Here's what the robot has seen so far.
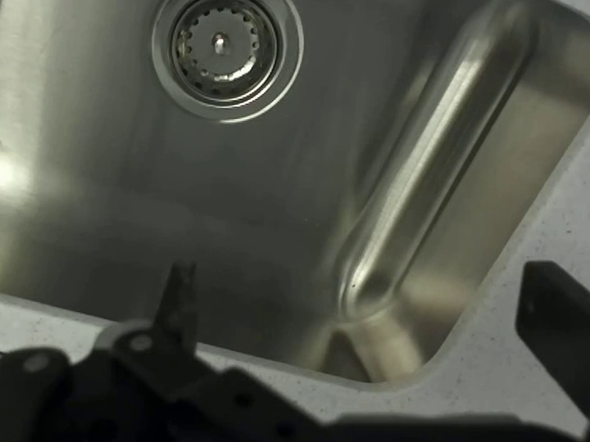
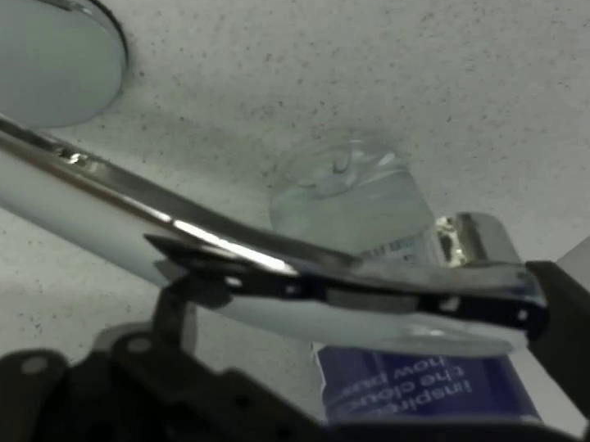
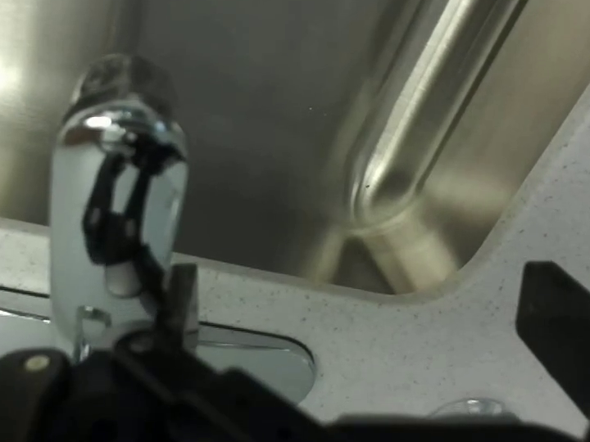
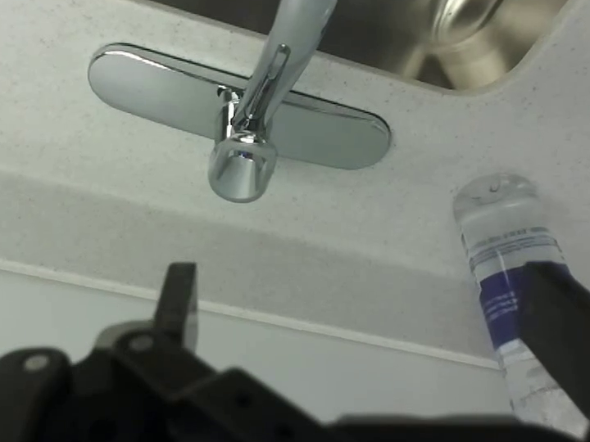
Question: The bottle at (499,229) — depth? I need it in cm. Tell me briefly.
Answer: Somewhere near 55.2 cm.

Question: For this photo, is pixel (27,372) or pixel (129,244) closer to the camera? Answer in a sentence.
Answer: Pixel (27,372) is nearer the lens.

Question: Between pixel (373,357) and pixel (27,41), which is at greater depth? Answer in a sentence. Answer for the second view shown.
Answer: I think pixel (373,357).

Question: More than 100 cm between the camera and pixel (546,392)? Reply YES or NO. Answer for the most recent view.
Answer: NO.

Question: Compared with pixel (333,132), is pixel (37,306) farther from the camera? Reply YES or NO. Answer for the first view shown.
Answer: NO.

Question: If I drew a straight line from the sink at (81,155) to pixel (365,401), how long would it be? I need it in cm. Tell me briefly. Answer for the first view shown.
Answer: Best guess: 28.9 cm.

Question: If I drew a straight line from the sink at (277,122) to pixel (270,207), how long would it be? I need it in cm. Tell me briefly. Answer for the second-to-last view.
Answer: Just about 6.3 cm.

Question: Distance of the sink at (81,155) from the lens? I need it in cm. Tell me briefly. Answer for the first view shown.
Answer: Looks like 47.5 cm.

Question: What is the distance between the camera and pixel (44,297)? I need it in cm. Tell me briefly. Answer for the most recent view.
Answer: 48.6 cm from the camera.

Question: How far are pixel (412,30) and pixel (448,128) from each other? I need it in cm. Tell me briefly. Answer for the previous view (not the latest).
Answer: Looks like 7.2 cm.

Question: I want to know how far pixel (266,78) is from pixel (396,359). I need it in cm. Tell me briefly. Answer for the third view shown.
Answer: Around 21.0 cm, point to point.

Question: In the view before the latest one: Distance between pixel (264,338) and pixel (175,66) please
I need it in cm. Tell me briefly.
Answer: Somewhere around 19.9 cm.

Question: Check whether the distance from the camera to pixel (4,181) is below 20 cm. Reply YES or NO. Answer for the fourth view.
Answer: NO.

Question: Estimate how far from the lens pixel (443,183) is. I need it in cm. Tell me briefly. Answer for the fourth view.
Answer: Depth: 56.7 cm.

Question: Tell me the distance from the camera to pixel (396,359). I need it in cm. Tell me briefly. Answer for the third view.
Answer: Roughly 37.4 cm from the viewpoint.

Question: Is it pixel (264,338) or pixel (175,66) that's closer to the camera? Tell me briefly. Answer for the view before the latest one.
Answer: Looks like pixel (264,338).

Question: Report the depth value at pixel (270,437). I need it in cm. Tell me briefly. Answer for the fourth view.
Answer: 8.5 cm from the camera.

